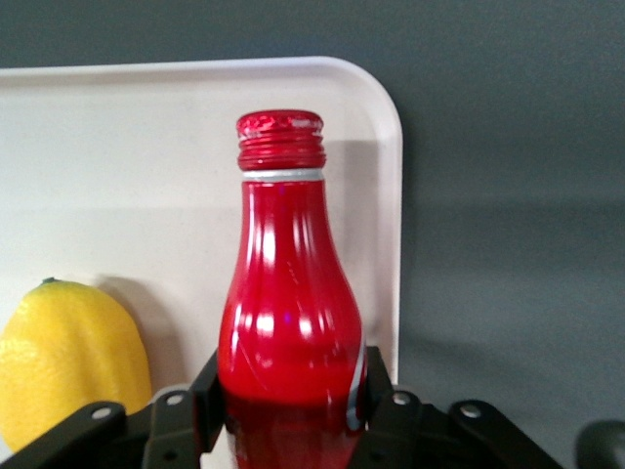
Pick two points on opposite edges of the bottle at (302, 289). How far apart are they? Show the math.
True size ≈ 3.8 cm
Edges: (229, 289), (350, 289)
Size in the image = 350 - 229 = 121 px
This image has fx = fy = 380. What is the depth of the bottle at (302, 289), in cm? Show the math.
Depth = focal length · true size / size in the image = 380 · 3.8 / 121 = 11.9 cm
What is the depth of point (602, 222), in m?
0.16
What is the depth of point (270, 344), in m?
0.11
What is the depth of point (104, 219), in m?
0.18
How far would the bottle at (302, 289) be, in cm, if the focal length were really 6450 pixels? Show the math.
Depth = focal length · true size / size in the image = 6450 · 3.8 / 121 = 202.6 cm
